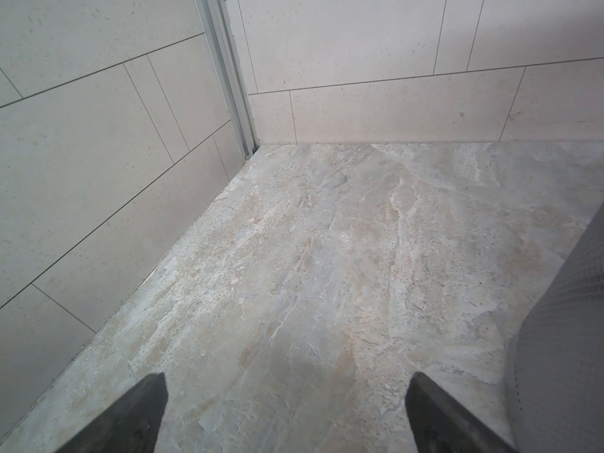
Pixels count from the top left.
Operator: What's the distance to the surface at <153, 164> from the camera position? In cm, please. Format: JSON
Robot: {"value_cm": 31.9}
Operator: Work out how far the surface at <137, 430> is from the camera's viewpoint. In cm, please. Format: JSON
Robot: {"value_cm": 6.9}
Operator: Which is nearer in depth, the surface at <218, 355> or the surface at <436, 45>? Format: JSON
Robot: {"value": "surface at <218, 355>"}
